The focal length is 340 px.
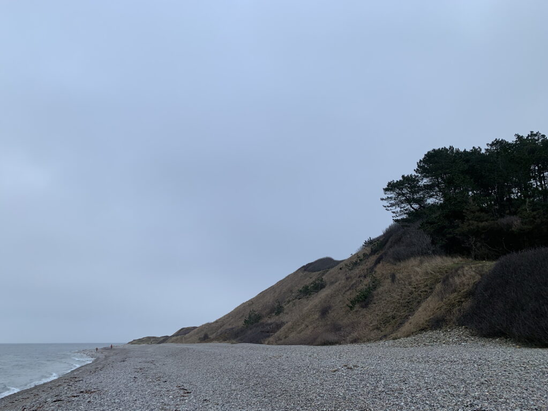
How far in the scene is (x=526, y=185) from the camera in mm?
30480

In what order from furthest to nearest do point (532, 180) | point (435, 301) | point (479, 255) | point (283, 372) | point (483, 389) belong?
point (532, 180) > point (479, 255) > point (435, 301) > point (283, 372) > point (483, 389)

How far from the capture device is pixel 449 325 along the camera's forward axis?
19707 millimetres

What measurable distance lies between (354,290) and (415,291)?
380 inches

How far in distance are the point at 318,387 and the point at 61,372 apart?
34.2 meters

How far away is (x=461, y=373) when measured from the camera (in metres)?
9.56

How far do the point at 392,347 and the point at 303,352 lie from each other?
5162 millimetres

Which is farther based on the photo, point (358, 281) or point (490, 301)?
point (358, 281)

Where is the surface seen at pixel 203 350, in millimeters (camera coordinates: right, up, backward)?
(-6576, -13470, -31768)

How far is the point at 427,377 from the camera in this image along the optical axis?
9.64m

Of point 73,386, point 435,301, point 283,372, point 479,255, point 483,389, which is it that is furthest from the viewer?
point 479,255

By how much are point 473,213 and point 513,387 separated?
22.7m

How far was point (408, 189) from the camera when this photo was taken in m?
37.1

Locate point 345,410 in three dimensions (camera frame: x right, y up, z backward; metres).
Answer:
(1.68, -4.82, -8.03)

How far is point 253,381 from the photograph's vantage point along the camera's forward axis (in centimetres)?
1245

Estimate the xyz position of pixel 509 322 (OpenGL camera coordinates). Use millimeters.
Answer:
(11036, -5484, -16004)

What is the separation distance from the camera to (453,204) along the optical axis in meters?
29.3

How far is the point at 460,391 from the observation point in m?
8.06

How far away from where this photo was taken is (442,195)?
3464 centimetres

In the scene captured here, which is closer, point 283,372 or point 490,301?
point 283,372

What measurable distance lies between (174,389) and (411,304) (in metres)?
18.6

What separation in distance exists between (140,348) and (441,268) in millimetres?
52606

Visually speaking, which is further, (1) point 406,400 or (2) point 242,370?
(2) point 242,370
